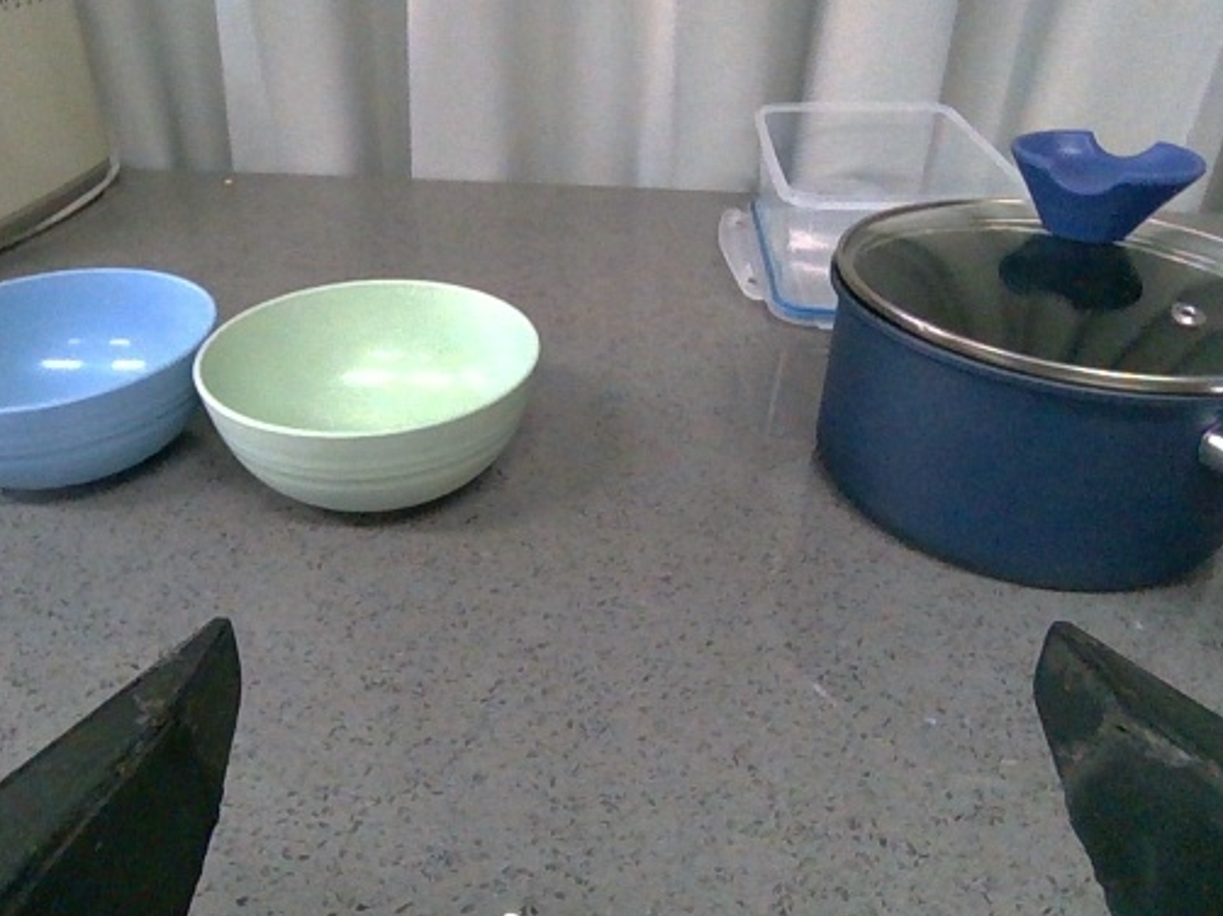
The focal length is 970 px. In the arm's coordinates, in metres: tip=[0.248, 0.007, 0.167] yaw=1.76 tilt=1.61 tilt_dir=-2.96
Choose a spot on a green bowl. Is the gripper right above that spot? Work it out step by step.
Green bowl: pixel (369, 393)
Where the gripper would land: below the picture
Gap right in the picture ≈ -0.089 m
Gap up in the picture ≈ 0.312 m
Picture right, in the arm's axes = (cos(yaw), sin(yaw)) = (cos(1.76), sin(1.76)) = (-0.188, 0.982)
Picture up, in the arm's axes = (-sin(yaw), cos(yaw)) = (-0.982, -0.188)
Move = gap right × picture right + gap up × picture up = -0.089 × (-0.188, 0.982) + 0.312 × (-0.982, -0.188) = (-0.290, -0.146) m
Target = tip + move = (0.248, 0.007) + (-0.290, -0.146) = (-0.042, -0.139) m
Length of the move = √((-0.290)² + (-0.146)²) = 0.325 m
Lined up (within 0.02 m)? 0.325 ≥ 0.02, so no
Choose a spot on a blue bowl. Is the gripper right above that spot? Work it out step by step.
Blue bowl: pixel (42, 381)
Where the gripper would land: below the picture
Gap right in the picture ≈ -0.237 m
Gap up in the picture ≈ 0.318 m
Picture right, in the arm's axes = (cos(yaw), sin(yaw)) = (cos(1.76), sin(1.76)) = (-0.188, 0.982)
Picture up, in the arm's axes = (-sin(yaw), cos(yaw)) = (-0.982, -0.188)
Move = gap right × picture right + gap up × picture up = -0.237 × (-0.188, 0.982) + 0.318 × (-0.982, -0.188) = (-0.268, -0.293) m
Target = tip + move = (0.248, 0.007) + (-0.268, -0.293) = (-0.020, -0.286) m
Length of the move = √((-0.268)² + (-0.293)²) = 0.397 m
Lined up (within 0.02 m)? 0.397 ≥ 0.02, so no
